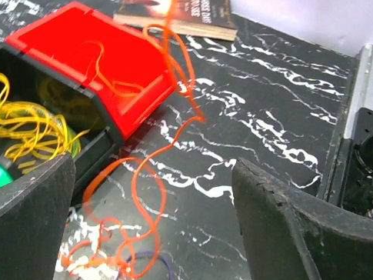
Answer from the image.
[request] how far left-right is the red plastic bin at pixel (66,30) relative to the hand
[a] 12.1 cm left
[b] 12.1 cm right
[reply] [a]
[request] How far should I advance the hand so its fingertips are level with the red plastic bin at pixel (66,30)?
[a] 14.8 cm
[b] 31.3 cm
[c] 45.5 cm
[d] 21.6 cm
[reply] [b]
